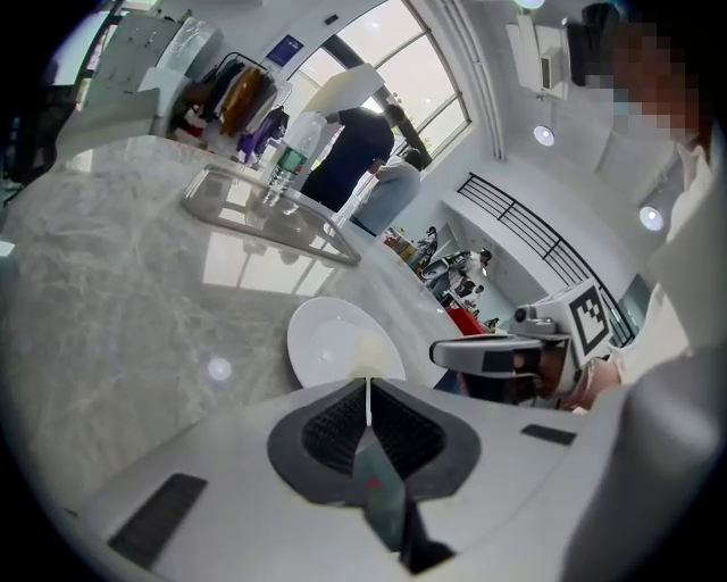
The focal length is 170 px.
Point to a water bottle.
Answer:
(290, 154)

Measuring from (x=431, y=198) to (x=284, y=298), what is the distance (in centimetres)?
529.7

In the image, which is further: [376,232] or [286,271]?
[376,232]

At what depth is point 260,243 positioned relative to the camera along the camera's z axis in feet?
0.714

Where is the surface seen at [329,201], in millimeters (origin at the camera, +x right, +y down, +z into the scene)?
(-297, -755, 1325)

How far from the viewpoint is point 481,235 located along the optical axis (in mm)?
4266

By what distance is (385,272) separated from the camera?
0.543 m

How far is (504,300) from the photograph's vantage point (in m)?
5.690

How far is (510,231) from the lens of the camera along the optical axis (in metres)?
3.393

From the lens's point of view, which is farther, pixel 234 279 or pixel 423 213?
pixel 423 213

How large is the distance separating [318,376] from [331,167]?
1467mm

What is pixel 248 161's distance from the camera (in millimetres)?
1753

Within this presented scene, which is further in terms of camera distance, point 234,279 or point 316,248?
point 316,248

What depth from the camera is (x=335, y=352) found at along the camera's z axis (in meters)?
0.176

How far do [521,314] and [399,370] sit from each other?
0.561ft

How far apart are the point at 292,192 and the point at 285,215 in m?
0.225

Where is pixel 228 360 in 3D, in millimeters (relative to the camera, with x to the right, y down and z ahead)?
(-101, 52, 102)

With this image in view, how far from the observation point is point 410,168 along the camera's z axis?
125.6 cm

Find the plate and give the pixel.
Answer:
(331, 342)
